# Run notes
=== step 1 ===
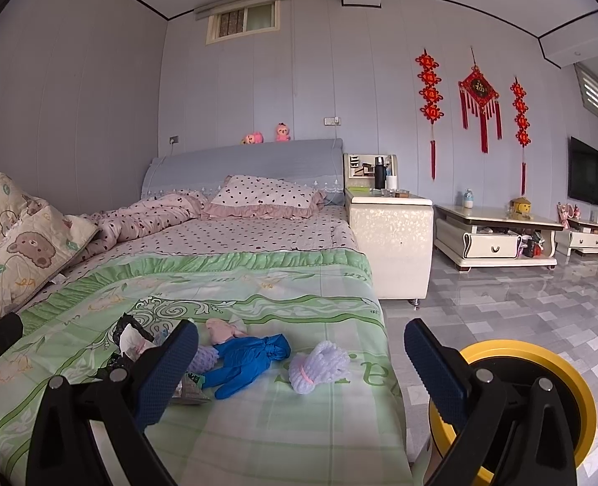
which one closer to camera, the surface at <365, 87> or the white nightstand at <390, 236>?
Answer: The white nightstand at <390, 236>
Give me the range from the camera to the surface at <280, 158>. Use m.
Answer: About 2.10 m
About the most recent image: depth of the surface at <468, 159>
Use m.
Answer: About 2.08 m
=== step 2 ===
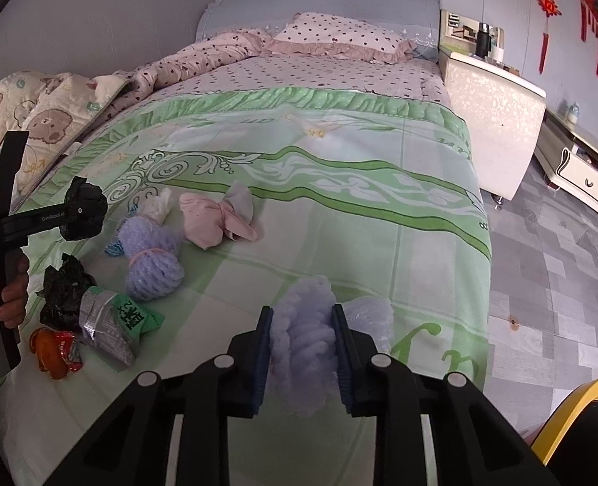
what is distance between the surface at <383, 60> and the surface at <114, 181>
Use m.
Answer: About 1.25 m
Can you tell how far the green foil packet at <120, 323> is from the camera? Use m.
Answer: About 0.15 m
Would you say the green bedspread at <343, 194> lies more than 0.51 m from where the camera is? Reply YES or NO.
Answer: NO
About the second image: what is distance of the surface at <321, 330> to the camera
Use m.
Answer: About 0.11 m
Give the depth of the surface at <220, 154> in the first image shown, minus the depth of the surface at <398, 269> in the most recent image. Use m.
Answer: 2.04 m
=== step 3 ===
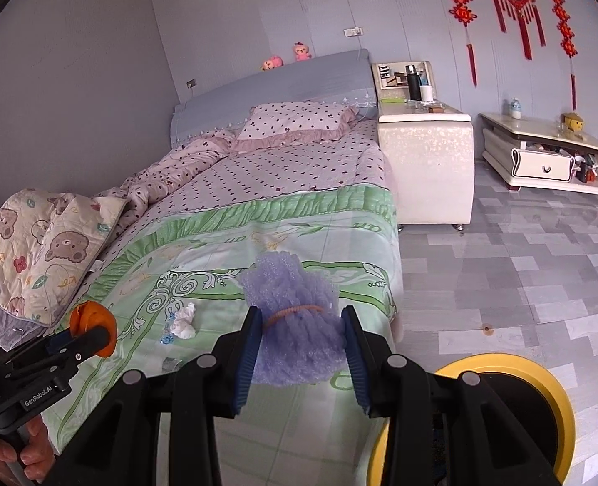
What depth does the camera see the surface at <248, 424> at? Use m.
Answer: About 0.27 m
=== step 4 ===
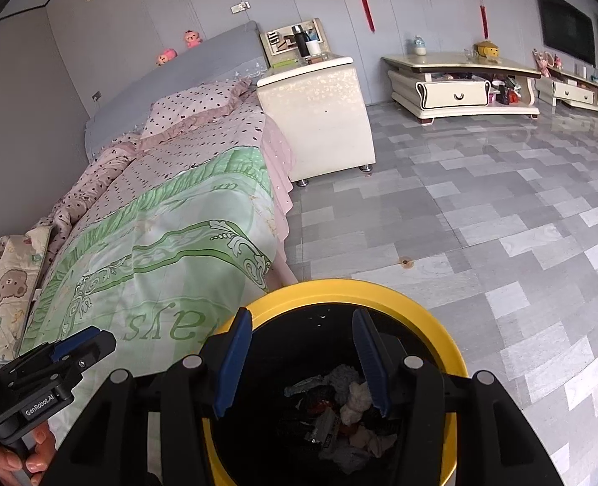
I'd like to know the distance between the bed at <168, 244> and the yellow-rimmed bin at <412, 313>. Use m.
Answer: About 0.45 m
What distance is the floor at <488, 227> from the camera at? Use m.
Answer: About 0.80 m
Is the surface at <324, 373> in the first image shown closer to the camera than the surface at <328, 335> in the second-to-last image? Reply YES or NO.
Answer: NO
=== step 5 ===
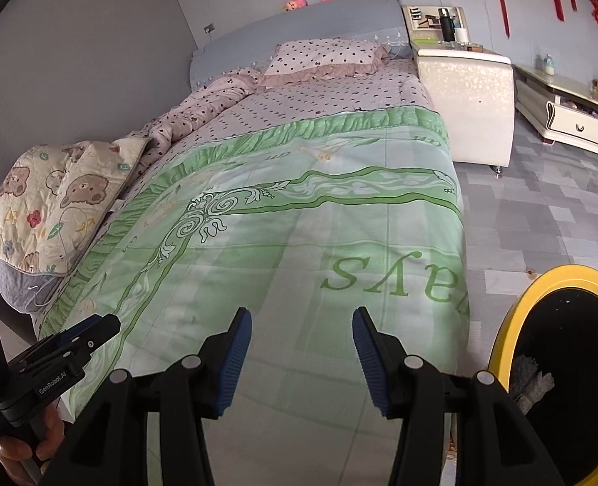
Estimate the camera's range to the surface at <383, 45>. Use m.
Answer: About 1.27 m
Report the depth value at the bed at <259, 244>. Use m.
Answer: About 0.40 m
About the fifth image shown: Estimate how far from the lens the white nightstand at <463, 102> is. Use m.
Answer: About 0.82 m
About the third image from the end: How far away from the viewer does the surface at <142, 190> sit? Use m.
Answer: About 1.21 m
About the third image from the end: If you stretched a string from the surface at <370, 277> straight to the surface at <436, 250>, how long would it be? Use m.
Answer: About 0.86 m
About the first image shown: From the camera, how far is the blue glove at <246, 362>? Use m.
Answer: About 0.32 m
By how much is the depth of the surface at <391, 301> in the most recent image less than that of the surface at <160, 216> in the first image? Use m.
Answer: 1.25 m
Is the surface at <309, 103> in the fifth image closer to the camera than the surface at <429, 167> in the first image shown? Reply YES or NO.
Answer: YES
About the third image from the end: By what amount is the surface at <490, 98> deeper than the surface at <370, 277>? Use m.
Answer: About 1.04 m
